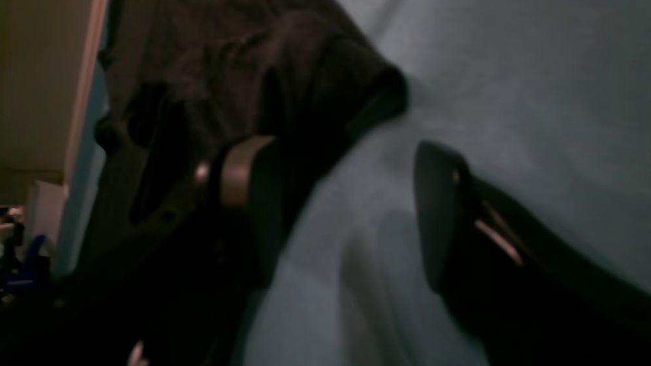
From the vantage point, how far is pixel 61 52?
61.1 cm

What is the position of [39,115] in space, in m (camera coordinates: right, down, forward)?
(-0.507, -0.119, 0.658)

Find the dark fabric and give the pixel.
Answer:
(293,76)

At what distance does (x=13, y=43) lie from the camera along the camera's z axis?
579mm

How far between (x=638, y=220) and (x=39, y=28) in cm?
76.4

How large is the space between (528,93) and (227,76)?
0.161 meters

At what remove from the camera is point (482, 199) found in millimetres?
78

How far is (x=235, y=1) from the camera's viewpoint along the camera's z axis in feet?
0.717

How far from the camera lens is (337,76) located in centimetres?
11.6

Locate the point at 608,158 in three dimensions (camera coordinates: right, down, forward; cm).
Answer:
(6.8, -0.6, 8.0)

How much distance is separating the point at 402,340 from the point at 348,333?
0.079 ft

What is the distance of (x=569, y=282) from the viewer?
56 millimetres

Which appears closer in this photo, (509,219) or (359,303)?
(509,219)

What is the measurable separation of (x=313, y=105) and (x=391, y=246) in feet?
0.185

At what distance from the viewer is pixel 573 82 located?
0.086 meters

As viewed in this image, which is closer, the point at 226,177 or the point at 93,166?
the point at 226,177

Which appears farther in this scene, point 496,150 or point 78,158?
point 78,158

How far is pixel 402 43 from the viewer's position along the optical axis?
0.126 metres
